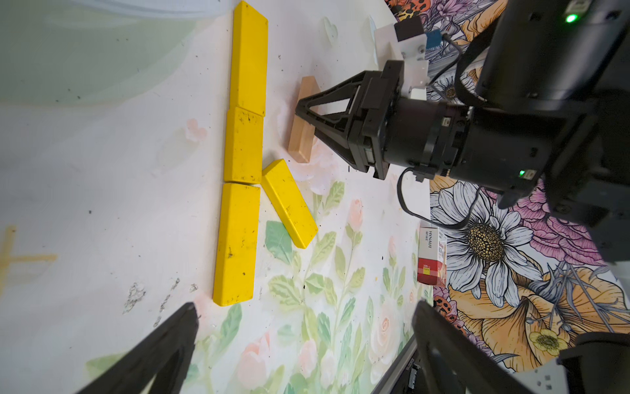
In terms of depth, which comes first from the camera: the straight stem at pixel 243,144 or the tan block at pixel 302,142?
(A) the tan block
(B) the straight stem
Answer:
B
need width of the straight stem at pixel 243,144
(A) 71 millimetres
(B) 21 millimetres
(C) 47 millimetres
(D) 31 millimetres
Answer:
D
